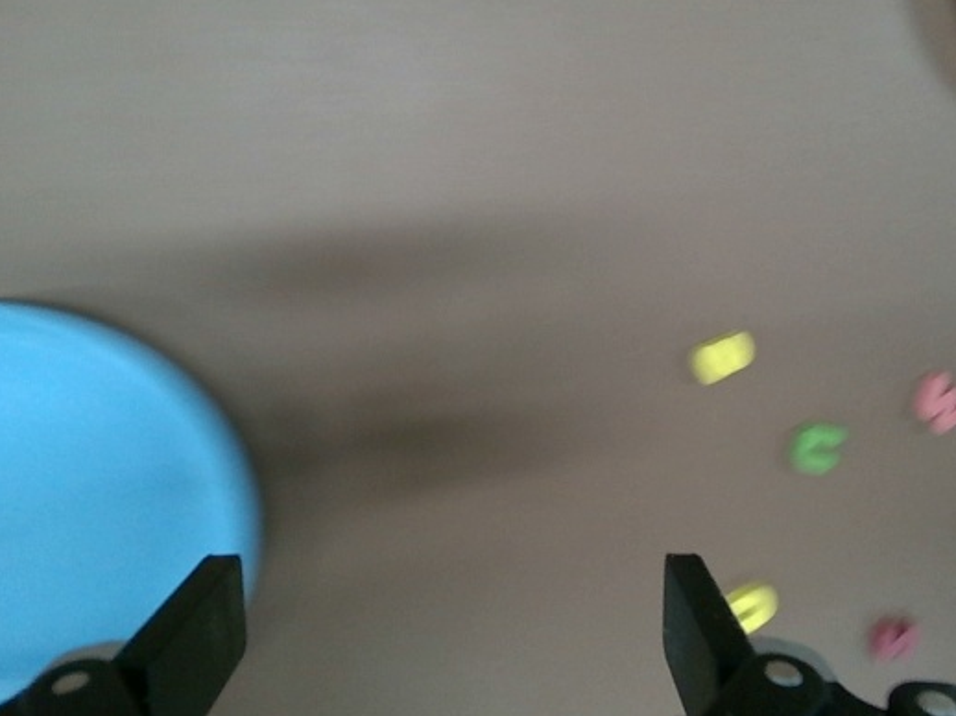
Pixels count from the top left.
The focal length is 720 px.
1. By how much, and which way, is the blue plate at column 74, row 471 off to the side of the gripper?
Roughly 0.167 m to the left for the blue plate.
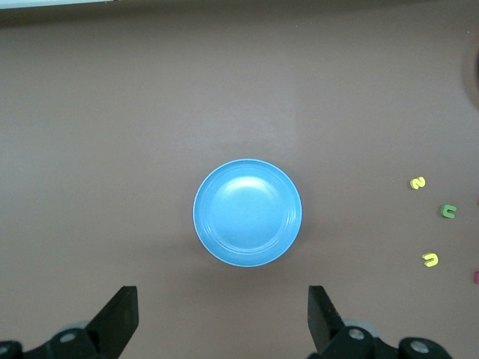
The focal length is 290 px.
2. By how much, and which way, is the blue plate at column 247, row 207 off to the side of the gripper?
Roughly 0.020 m to the right for the blue plate.
